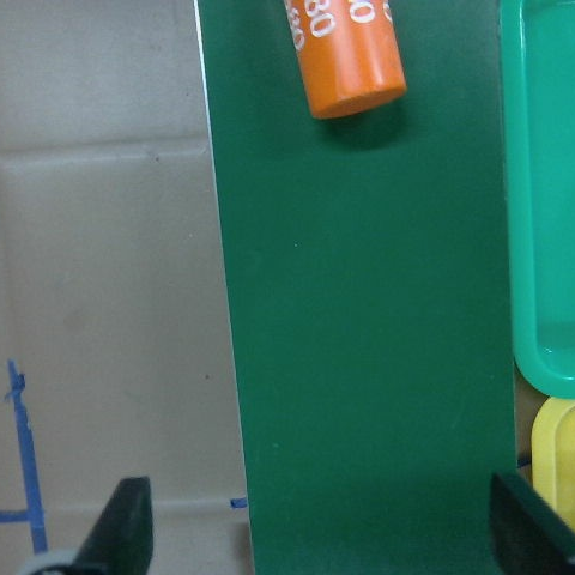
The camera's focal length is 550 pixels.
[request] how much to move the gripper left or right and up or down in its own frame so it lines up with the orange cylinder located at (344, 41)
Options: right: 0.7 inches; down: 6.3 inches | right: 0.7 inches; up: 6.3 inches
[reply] right: 0.7 inches; up: 6.3 inches
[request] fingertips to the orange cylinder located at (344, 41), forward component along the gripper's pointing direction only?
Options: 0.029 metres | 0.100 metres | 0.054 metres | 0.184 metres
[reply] 0.100 metres
